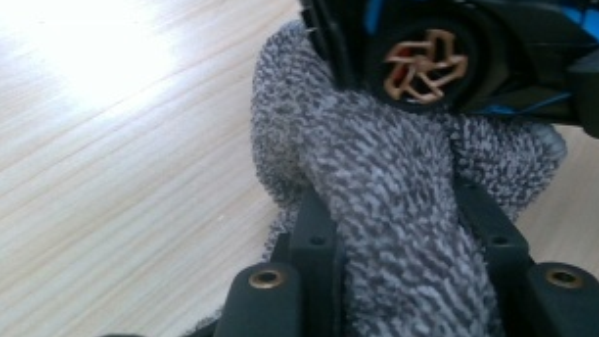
The real width of the wheel at (x=421, y=63) is roughly 0.9 in.
The wheel at (x=421, y=63) and the car at (x=453, y=30) sit about 0.3 in from each other.
